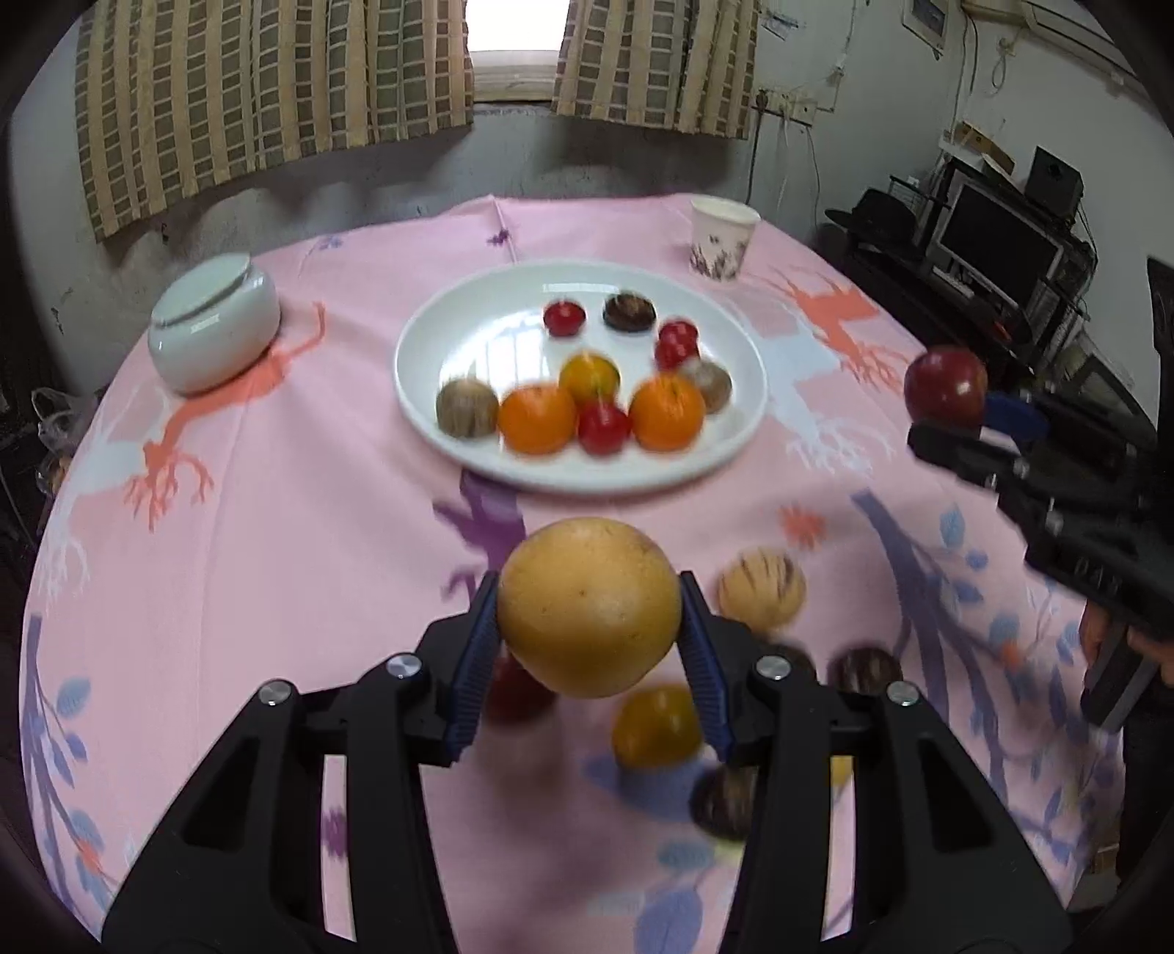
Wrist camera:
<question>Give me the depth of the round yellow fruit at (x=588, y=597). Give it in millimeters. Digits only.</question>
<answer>94</answer>
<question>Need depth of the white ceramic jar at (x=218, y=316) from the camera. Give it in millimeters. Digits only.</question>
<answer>256</answer>
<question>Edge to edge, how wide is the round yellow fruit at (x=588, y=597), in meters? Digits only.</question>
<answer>0.042</answer>
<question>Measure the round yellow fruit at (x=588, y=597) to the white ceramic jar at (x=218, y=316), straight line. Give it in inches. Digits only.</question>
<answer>14.5</answer>
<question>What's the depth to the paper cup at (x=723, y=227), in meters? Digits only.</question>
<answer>0.377</answer>
